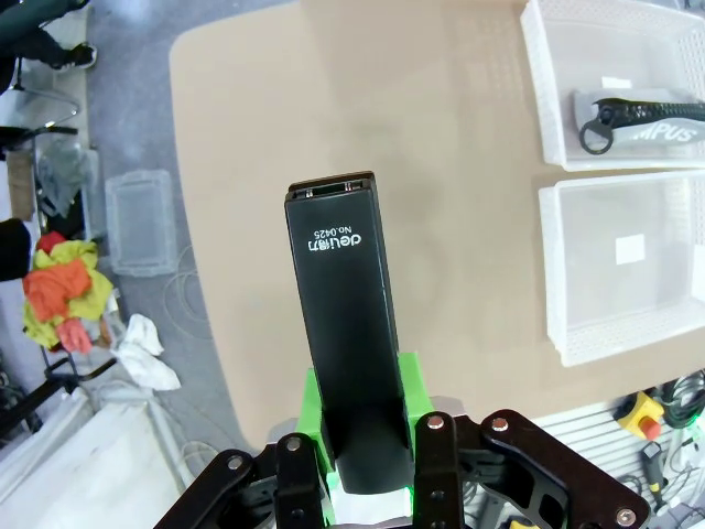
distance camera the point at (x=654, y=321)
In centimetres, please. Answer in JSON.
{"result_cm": 43.9}

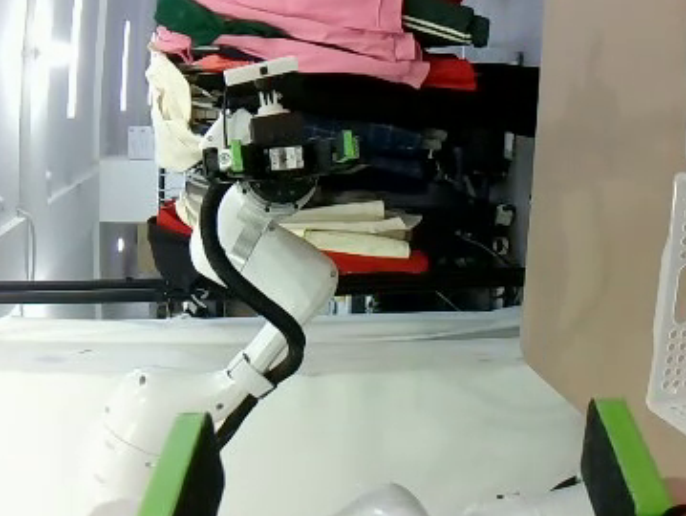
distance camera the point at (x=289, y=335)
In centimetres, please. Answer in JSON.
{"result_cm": 75.4}

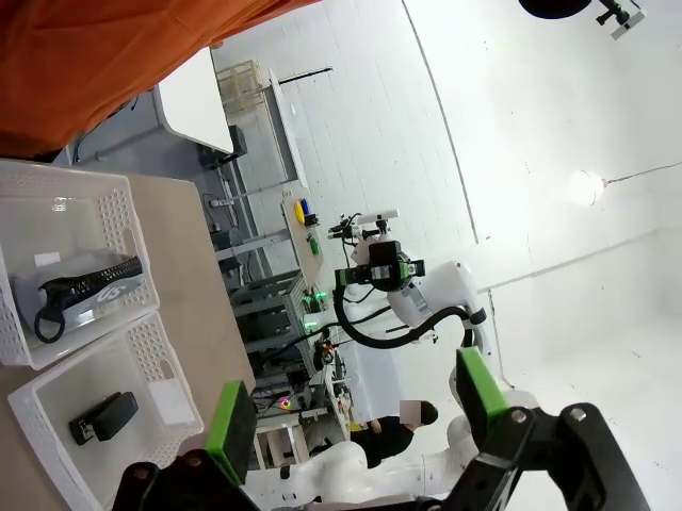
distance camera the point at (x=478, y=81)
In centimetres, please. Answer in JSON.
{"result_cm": 379.3}

